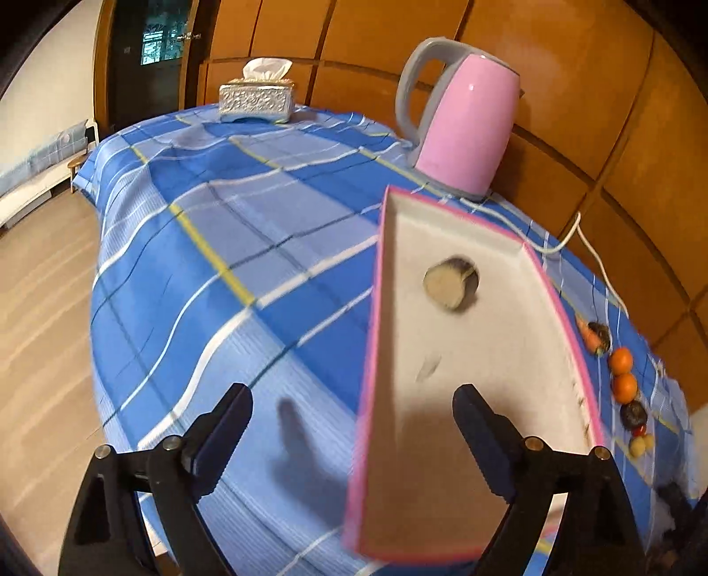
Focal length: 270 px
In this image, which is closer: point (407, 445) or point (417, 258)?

Point (407, 445) is in front.

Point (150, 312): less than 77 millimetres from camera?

No.

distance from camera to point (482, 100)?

The camera is 260 millimetres from point (482, 100).

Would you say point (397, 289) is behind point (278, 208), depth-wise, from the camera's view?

No.

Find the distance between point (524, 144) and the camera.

388 millimetres from the camera.

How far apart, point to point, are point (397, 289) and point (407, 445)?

Roughly 117 millimetres.

